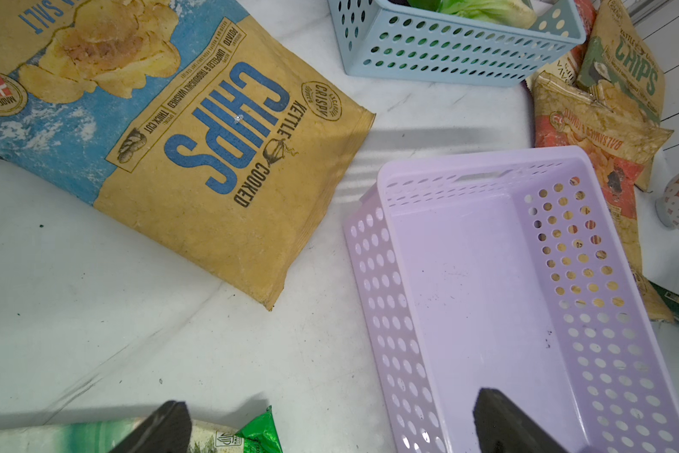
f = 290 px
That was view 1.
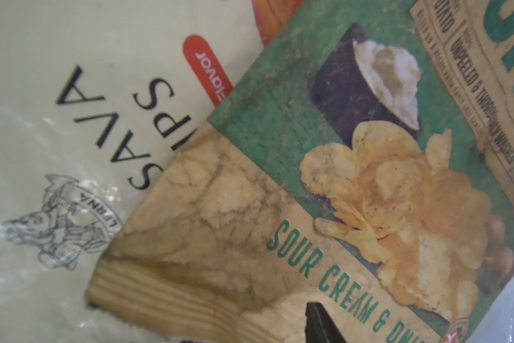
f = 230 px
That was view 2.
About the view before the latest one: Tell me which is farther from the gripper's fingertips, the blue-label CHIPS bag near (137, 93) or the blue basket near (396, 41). the blue basket
